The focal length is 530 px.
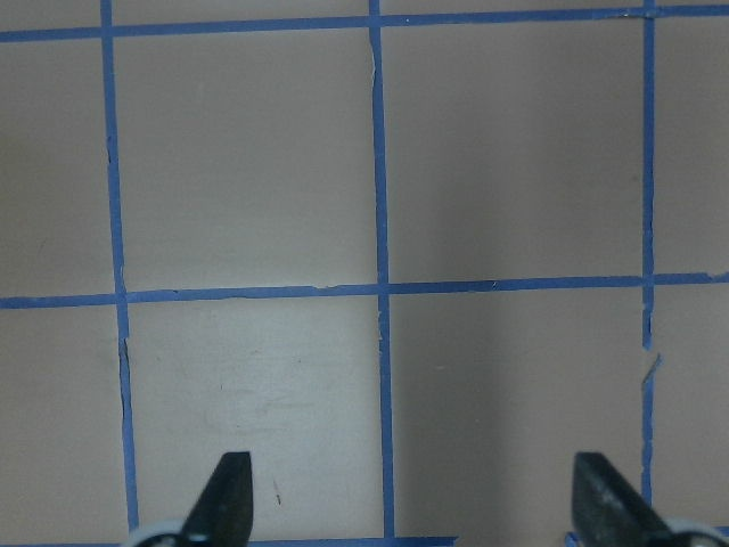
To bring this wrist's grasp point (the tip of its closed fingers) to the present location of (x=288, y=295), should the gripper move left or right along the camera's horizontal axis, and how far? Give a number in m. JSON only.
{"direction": "left", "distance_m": 0.084}

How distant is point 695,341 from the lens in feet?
1.58

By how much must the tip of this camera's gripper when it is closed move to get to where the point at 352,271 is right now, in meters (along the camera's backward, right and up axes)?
(-0.320, -0.026, 0.061)

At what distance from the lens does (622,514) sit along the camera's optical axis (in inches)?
4.57

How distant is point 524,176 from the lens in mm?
474

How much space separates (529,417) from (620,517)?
389 millimetres

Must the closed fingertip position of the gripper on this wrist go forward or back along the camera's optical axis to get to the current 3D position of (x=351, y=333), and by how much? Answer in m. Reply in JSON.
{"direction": "forward", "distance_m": 0.323}

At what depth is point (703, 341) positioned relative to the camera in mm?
483

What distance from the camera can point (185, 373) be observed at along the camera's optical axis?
0.49 m

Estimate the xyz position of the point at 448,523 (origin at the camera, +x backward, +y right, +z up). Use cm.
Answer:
(-49.4, 7.5, -23.2)

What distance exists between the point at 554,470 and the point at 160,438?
367 mm

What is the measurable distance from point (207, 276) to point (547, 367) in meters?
0.32

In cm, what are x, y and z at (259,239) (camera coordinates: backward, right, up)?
(-47.9, -9.8, 3.2)

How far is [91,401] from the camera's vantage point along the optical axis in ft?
1.60

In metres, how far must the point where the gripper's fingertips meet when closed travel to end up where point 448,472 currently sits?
0.36

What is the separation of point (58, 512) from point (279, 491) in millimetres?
209

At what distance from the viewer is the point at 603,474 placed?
0.13 m

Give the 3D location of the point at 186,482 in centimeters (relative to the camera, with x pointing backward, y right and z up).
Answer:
(-49.2, -16.9, -19.3)

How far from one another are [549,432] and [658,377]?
0.367 feet

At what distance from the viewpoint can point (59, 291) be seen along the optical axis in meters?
0.48

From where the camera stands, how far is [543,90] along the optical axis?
18.48 inches

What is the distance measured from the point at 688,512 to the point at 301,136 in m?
0.50
